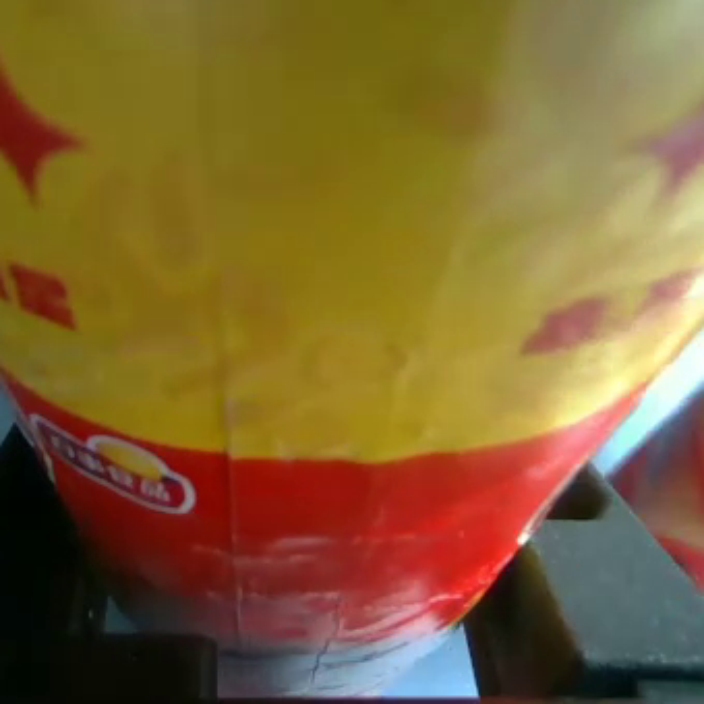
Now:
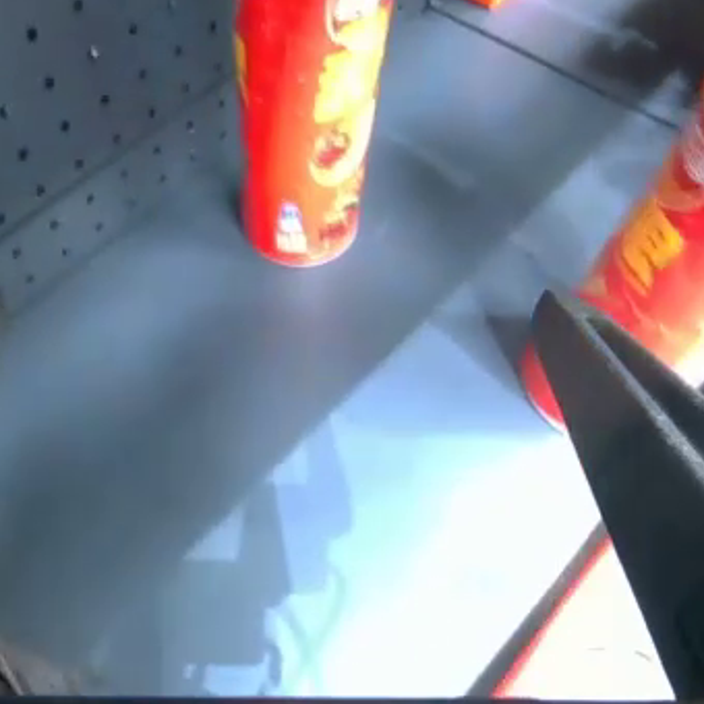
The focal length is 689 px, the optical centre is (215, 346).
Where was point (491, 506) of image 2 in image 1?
out of view
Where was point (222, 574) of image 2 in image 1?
out of view
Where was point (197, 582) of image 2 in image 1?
out of view
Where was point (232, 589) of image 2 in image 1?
out of view
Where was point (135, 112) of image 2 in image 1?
out of view
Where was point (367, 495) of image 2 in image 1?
out of view
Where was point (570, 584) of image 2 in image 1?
out of view
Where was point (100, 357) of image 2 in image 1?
out of view
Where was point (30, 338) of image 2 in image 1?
out of view
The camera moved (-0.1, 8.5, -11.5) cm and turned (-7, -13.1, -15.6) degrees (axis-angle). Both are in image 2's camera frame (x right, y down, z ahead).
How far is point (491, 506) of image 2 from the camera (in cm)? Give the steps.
Same point in image 1: out of view, so can't triangulate
Estimated depth ≈ 31.7 cm
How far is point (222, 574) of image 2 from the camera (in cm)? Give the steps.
Same point in image 1: out of view, so can't triangulate
Estimated depth ≈ 30.9 cm
